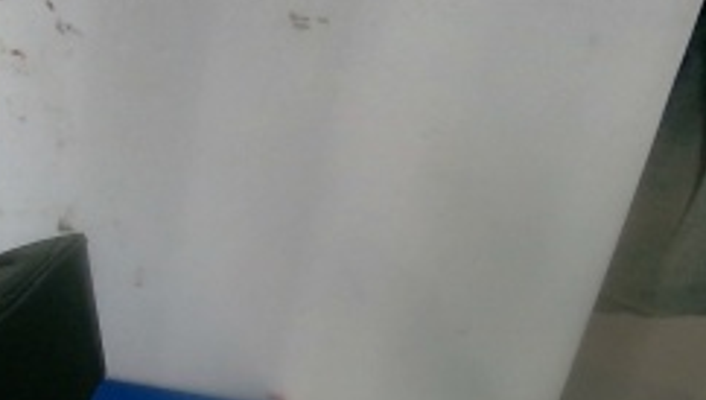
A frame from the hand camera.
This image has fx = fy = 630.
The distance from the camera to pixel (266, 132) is 278 millimetres.
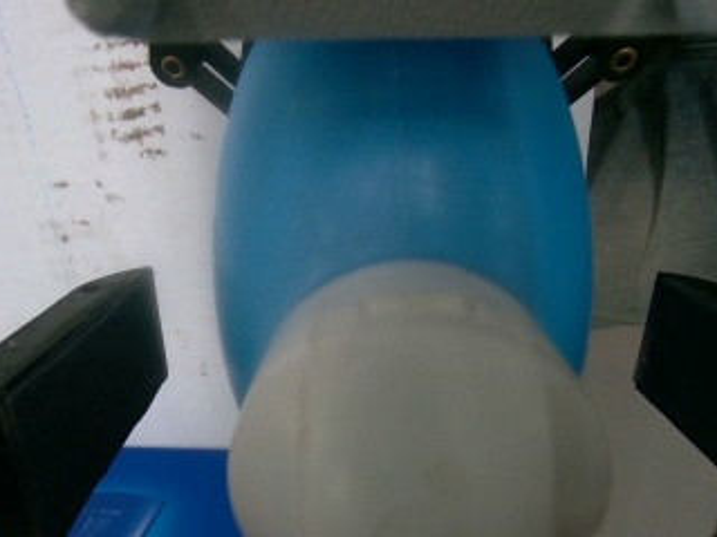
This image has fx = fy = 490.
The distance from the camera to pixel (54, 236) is 277 millimetres.
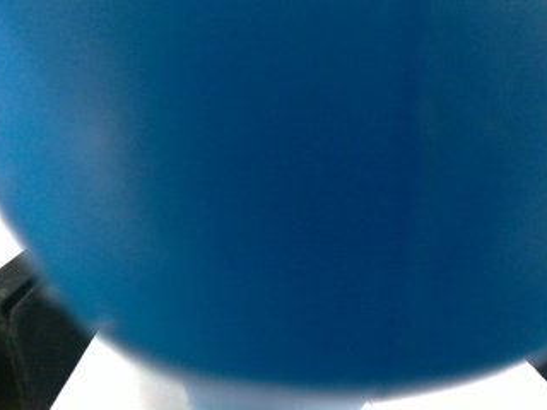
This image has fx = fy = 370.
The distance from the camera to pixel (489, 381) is 147 millimetres.
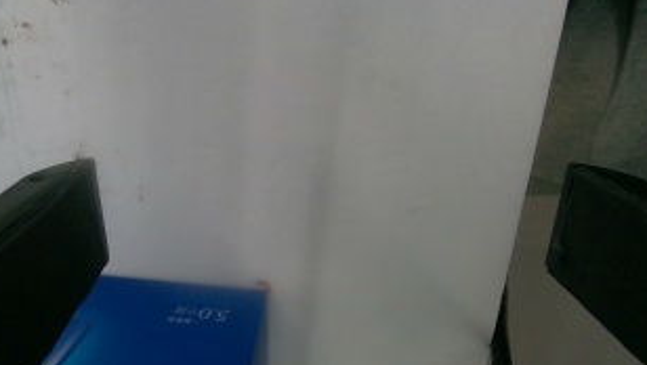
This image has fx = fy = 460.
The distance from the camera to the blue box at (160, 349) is 229 millimetres.
